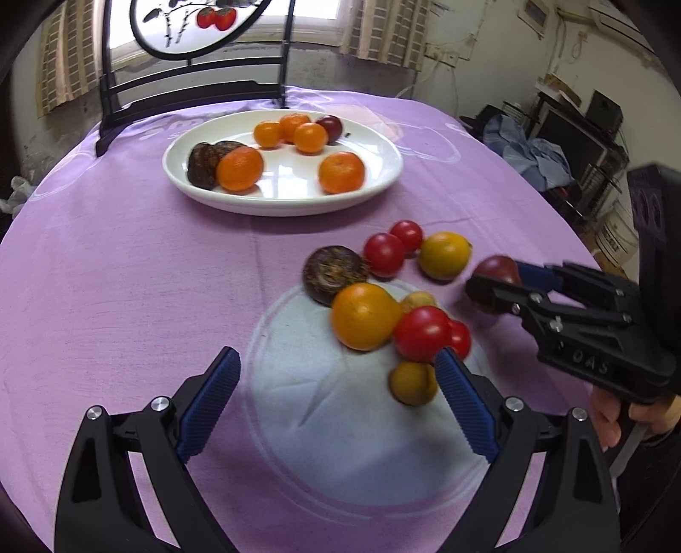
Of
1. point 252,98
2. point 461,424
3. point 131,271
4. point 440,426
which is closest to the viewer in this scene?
point 461,424

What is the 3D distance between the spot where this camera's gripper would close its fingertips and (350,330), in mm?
12

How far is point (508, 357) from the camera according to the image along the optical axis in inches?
6.32

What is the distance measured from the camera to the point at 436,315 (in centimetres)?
12.3

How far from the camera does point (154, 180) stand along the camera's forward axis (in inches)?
8.78

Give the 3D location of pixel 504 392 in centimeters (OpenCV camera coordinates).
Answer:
(11.6, 7.8, 14.2)

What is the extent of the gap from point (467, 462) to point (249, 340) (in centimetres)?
15.0

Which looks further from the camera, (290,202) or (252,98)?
(252,98)

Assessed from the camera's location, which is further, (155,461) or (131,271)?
(131,271)

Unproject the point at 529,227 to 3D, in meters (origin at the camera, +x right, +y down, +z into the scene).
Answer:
(0.263, -0.072, 0.281)

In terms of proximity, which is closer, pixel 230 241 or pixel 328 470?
pixel 328 470

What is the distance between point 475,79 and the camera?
904 millimetres

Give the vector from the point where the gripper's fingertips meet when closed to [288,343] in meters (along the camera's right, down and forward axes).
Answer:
(-0.028, 0.002, 0.017)

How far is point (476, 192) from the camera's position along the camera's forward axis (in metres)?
0.304

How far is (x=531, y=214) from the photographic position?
0.307 metres

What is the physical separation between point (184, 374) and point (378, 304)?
0.115 meters

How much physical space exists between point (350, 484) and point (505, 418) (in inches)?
3.30

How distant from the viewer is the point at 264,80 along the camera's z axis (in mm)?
792

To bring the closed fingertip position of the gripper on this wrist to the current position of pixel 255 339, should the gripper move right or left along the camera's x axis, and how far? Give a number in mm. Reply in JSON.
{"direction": "left", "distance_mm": 47}

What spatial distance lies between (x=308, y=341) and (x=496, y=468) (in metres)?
0.122

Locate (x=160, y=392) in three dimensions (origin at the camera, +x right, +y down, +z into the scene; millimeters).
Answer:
(-99, 63, 112)

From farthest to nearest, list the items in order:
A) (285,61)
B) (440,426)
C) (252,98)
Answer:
(252,98)
(285,61)
(440,426)

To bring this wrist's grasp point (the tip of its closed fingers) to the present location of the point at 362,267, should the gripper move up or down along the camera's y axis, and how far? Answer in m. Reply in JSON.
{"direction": "up", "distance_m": 0.043}

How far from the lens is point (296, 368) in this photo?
0.138 meters

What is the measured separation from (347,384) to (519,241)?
0.263 metres

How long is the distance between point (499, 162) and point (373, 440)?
52.8cm

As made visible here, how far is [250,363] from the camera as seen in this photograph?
13.6cm
